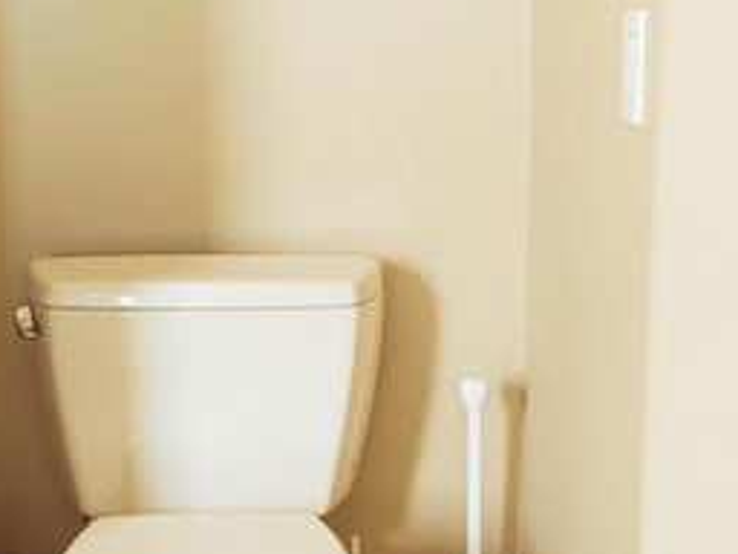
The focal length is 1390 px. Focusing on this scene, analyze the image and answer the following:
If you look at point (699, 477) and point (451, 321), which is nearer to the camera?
point (699, 477)

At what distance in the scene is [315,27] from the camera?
2039mm

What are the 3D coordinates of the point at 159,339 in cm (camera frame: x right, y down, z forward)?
(-28, 8, 187)

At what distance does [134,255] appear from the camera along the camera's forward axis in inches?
79.9

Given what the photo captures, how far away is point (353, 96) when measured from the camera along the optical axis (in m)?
2.06

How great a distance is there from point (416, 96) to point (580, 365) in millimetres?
509

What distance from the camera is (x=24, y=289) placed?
204 centimetres

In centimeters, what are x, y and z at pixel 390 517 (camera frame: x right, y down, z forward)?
(3, 37, 216)

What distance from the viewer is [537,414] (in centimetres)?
204

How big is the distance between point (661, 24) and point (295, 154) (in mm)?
759

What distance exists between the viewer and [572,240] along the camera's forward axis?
184 cm

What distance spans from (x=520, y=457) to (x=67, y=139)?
2.73 ft

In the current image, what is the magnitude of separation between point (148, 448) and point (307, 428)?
0.73 feet

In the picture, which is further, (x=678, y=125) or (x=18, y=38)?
(x=18, y=38)

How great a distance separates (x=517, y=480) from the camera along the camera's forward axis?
84.6 inches

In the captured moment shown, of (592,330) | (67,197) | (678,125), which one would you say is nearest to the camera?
(678,125)

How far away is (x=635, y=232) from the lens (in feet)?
5.00

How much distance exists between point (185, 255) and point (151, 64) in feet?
0.93

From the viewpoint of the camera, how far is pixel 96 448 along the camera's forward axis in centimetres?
189

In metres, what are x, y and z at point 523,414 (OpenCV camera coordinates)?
(0.23, 0.21, 2.14)

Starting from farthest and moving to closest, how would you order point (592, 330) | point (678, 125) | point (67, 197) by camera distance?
1. point (67, 197)
2. point (592, 330)
3. point (678, 125)

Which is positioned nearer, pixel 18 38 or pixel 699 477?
pixel 699 477

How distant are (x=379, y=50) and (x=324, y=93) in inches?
4.0
